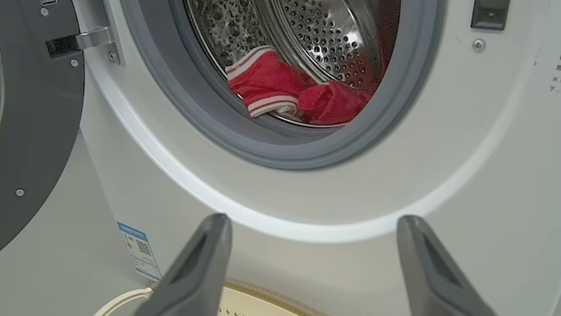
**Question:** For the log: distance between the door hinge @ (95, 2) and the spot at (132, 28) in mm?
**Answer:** ~48 mm

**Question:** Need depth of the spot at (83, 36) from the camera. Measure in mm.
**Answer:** ~465 mm

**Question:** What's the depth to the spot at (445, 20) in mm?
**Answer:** ~303 mm

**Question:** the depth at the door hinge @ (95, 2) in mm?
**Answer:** ~469 mm

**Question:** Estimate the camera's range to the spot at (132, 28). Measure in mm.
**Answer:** ~464 mm

